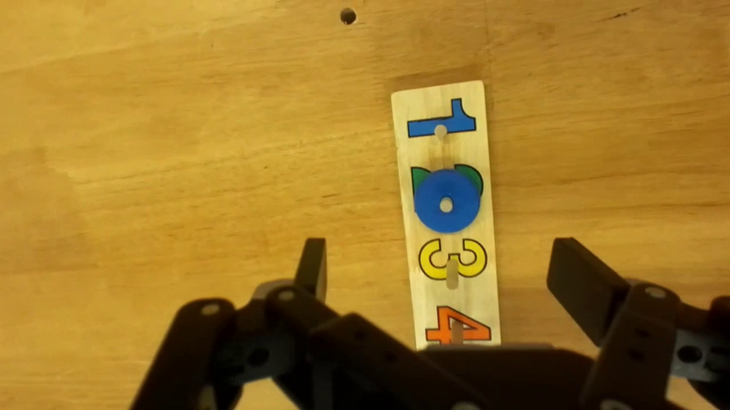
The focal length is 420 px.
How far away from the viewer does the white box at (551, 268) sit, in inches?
No white box in view, so I can't say.
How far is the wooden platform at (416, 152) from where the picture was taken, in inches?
10.2 inches.
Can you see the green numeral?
Yes
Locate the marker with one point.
I don't see a marker.
